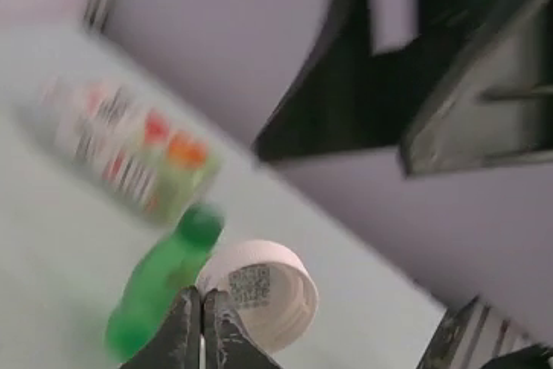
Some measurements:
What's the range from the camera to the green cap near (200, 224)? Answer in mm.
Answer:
About 418 millimetres.
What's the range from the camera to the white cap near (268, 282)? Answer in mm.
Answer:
About 150 millimetres.
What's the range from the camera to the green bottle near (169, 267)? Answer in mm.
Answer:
About 434 millimetres.
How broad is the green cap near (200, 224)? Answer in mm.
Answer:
About 28 millimetres.
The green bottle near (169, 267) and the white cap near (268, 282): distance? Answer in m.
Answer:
About 0.287 metres.
